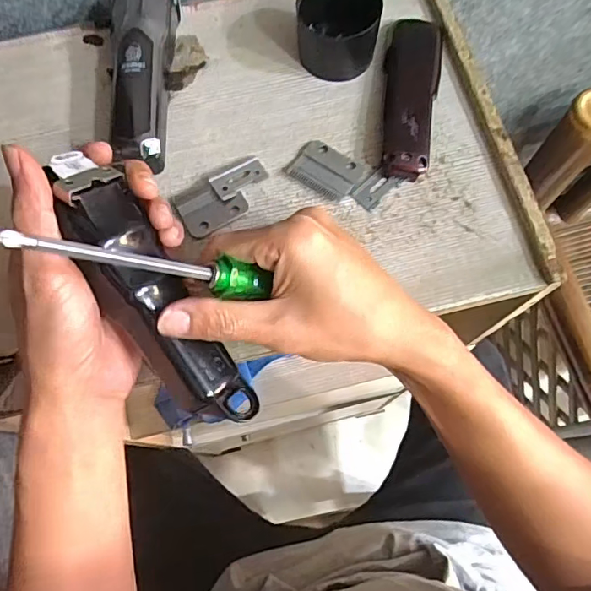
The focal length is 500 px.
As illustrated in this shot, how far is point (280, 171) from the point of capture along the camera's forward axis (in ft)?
1.200

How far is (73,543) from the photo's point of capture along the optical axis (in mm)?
293

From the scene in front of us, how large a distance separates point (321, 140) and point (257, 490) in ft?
3.081

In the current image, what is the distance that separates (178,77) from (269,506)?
970 millimetres

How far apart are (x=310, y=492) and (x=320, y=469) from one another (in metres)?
0.054

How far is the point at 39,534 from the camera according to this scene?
11.27 inches

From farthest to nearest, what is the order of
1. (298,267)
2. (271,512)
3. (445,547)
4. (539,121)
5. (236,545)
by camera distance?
1. (271,512)
2. (539,121)
3. (236,545)
4. (445,547)
5. (298,267)

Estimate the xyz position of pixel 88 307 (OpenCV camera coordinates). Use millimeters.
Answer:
(-110, 6, 265)

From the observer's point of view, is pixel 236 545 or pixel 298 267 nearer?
pixel 298 267

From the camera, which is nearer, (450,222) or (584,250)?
(450,222)

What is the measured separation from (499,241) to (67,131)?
0.331 metres

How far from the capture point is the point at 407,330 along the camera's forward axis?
0.279 m

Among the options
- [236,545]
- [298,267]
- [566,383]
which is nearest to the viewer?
[298,267]

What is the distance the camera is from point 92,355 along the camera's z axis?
27.7 cm

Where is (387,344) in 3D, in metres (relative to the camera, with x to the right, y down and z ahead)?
(0.051, 0.027, 0.277)

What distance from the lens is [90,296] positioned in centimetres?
26.7

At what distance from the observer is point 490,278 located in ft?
1.110

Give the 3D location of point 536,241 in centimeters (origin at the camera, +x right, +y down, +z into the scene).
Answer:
(16.2, -3.7, 33.8)

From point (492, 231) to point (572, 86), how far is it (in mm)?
487

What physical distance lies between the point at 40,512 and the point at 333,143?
1.007ft

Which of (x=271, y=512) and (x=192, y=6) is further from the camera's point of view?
(x=271, y=512)

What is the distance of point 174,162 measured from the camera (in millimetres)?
371

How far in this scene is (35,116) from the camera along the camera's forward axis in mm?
388
